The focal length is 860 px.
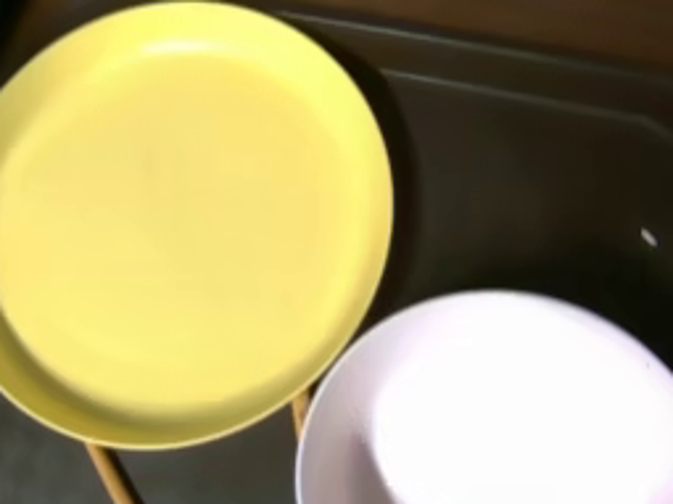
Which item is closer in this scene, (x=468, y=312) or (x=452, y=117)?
(x=468, y=312)

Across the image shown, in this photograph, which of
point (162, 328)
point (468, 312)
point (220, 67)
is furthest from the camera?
point (220, 67)

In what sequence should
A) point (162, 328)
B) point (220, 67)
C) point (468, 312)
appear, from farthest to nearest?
point (220, 67) → point (162, 328) → point (468, 312)

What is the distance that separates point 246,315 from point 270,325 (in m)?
0.011

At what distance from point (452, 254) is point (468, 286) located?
0.013m

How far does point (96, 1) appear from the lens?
0.390 meters

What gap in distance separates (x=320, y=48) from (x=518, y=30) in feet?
0.255

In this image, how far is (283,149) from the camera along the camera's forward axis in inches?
13.98

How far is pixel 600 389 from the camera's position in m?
0.299

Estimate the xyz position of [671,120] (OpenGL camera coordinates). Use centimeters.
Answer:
(11.6, 4.7, -34.6)

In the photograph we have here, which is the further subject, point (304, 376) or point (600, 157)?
point (600, 157)

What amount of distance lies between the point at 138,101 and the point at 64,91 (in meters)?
0.034

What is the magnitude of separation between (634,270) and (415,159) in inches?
3.40

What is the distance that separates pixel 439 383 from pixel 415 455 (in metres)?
0.028

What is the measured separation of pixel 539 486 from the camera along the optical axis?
0.315 meters

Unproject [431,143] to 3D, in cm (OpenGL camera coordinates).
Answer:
(3.5, 4.2, -35.4)

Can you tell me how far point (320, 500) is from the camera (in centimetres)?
29.0

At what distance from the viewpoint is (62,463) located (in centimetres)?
33.5

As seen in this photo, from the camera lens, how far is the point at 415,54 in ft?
1.193

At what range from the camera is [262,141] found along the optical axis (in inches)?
14.07

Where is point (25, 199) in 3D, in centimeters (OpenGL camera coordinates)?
(-13.6, 2.4, -36.1)

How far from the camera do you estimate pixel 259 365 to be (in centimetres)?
33.3
